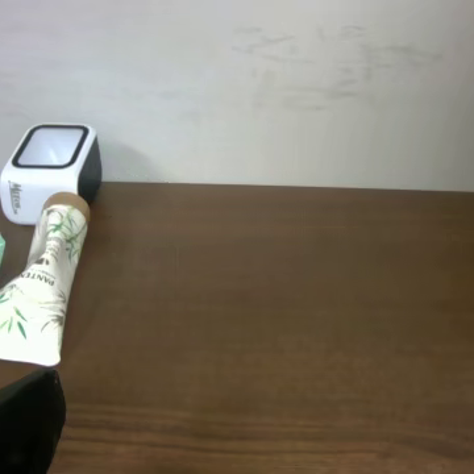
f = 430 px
Is the white tube within a radius of 20 centimetres around the gripper fingertips?
Answer: No.
